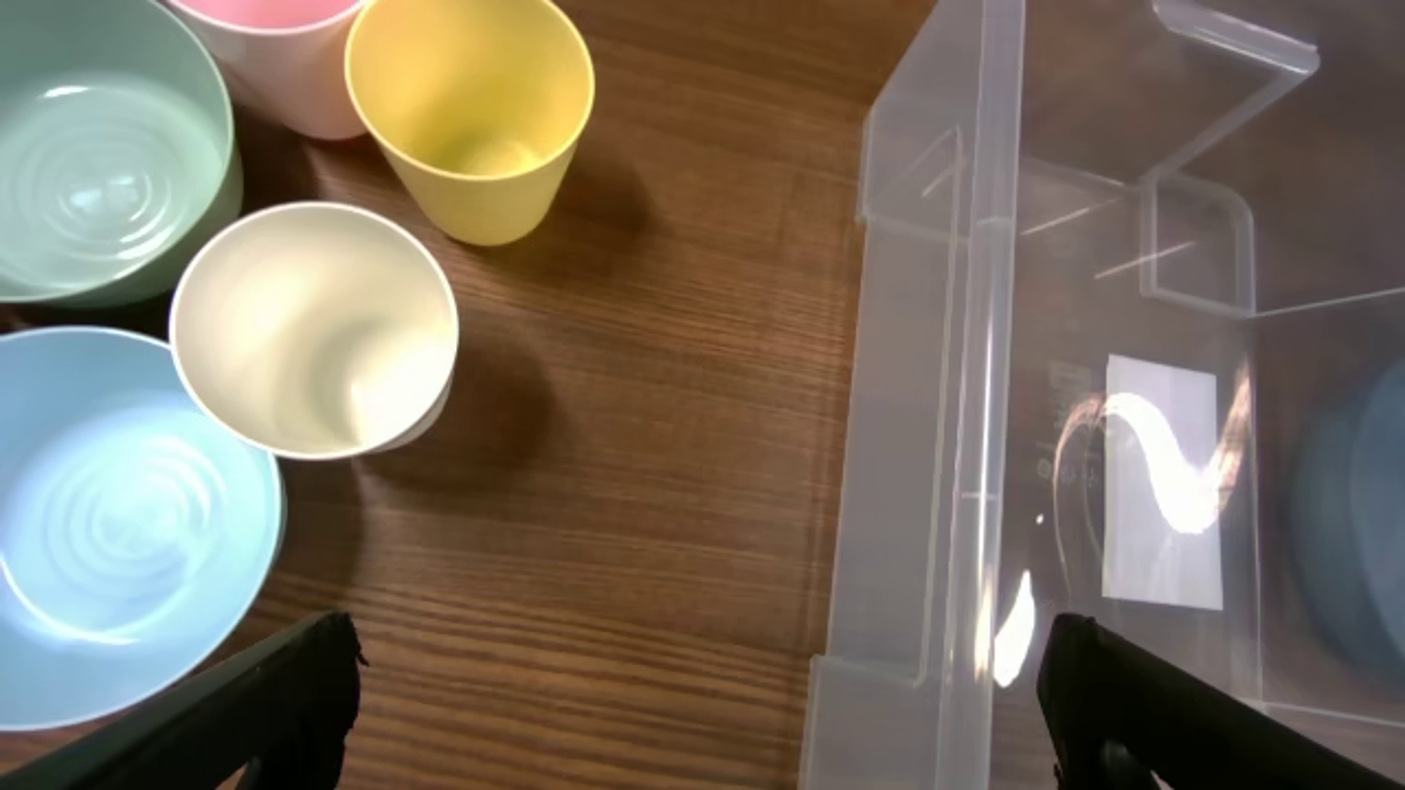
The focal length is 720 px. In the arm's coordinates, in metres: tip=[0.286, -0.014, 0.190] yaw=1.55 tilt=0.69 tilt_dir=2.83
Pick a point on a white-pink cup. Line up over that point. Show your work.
White-pink cup: pixel (275, 40)
Spot straight below the gripper: (584, 573)
Offset right in the picture ≈ -0.109 m
Offset up in the picture ≈ 0.166 m
Picture right, in the arm's axes = (cos(yaw), sin(yaw)) = (cos(1.55), sin(1.55)) = (0.021, 1.000)
Picture up, in the arm's axes = (-sin(yaw), cos(yaw)) = (-1.000, 0.021)
Move = offset right × picture right + offset up × picture up = -0.109 × (0.021, 1.000) + 0.166 × (-1.000, 0.021) = (-0.168, -0.106) m
New position = tip + move = (0.286, -0.014) + (-0.168, -0.106) = (0.118, -0.120) m
Length of the move = √((-0.168)² + (-0.106)²) = 0.199 m
Lined up before moving (within 0.02 m)? 0.199 ≥ 0.02, so no
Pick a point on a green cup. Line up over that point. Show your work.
Green cup: pixel (119, 161)
Spot straight below the gripper: (584, 573)
Offset right in the picture ≈ -0.186 m
Offset up in the picture ≈ 0.154 m
Picture right, in the arm's axes = (cos(yaw), sin(yaw)) = (cos(1.55), sin(1.55)) = (0.021, 1.000)
Picture up, in the arm's axes = (-sin(yaw), cos(yaw)) = (-1.000, 0.021)
Move = offset right × picture right + offset up × picture up = -0.186 × (0.021, 1.000) + 0.154 × (-1.000, 0.021) = (-0.158, -0.183) m
New position = tip + move = (0.286, -0.014) + (-0.158, -0.183) = (0.128, -0.197) m
Length of the move = √((-0.158)² + (-0.183)²) = 0.242 m
Lined up before moving (within 0.02 m)? 0.242 ≥ 0.02, so no
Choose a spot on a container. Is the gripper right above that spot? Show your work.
Container: pixel (1133, 185)
Spot straight below the gripper: (584, 573)
Offset right in the picture ≈ 0.292 m
Offset up in the picture ≈ 0.209 m
Picture right, in the arm's axes = (cos(yaw), sin(yaw)) = (cos(1.55), sin(1.55)) = (0.021, 1.000)
Picture up, in the arm's axes = (-sin(yaw), cos(yaw)) = (-1.000, 0.021)
Move = offset right × picture right + offset up × picture up = 0.292 × (0.021, 1.000) + 0.209 × (-1.000, 0.021) = (-0.203, 0.296) m
New position = tip + move = (0.286, -0.014) + (-0.203, 0.296) = (0.083, 0.282) m
Length of the move = √((-0.203)² + 0.296²) = 0.359 m
Lined up (within 0.02 m)? 0.359 ≥ 0.02, so no
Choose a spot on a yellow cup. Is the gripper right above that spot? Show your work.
Yellow cup: pixel (470, 75)
Spot straight below the gripper: (584, 573)
Offset right in the picture ≈ -0.056 m
Offset up in the picture ≈ 0.190 m
Picture right, in the arm's axes = (cos(yaw), sin(yaw)) = (cos(1.55), sin(1.55)) = (0.021, 1.000)
Picture up, in the arm's axes = (-sin(yaw), cos(yaw)) = (-1.000, 0.021)
Move = offset right × picture right + offset up × picture up = -0.056 × (0.021, 1.000) + 0.190 × (-1.000, 0.021) = (-0.191, -0.052) m
New position = tip + move = (0.286, -0.014) + (-0.191, -0.052) = (0.095, -0.066) m
Length of the move = √((-0.191)² + (-0.052)²) = 0.198 m
Lined up (within 0.02 m)? 0.198 ≥ 0.02, so no
